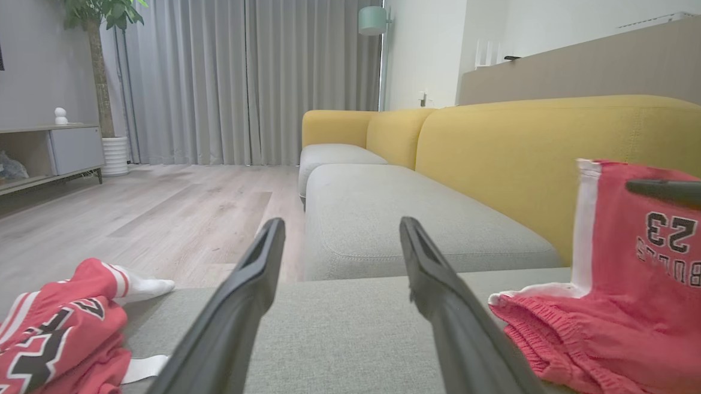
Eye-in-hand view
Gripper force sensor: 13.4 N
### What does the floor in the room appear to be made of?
The floor appears to be made of pale wood planks.

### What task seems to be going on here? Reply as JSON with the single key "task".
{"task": "handling or folding clothes on a sofa"}

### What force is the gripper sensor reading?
The gripper force sensor reads 13.4 N.

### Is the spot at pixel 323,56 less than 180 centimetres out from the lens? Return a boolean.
False

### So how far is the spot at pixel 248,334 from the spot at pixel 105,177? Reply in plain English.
A string stretched from the spot at pixel 248,334 to the spot at pixel 105,177 would measure 342 centimetres.

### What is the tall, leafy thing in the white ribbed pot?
A potted plant

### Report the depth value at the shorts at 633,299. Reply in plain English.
Measured from the camera, the shorts at 633,299 is 29 centimetres away.

